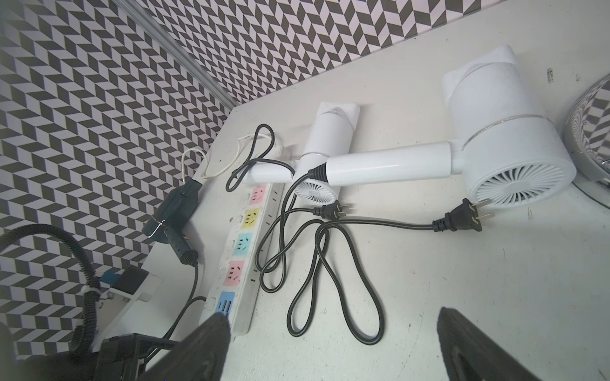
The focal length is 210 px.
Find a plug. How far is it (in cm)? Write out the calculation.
Location: (464, 218)
Edge pixels: (463, 199), (463, 229)
Size in the image = 229 − 199 = 30 px
Real size ≈ 2.6 cm
Distance = focal length × real size ÷ size in the image = 210 × 2.6 ÷ 30 = 18.2 cm
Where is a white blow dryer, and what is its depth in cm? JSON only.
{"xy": [509, 155], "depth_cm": 16.2}
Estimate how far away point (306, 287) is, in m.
0.27
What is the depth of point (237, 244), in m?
0.34
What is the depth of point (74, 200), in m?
0.52
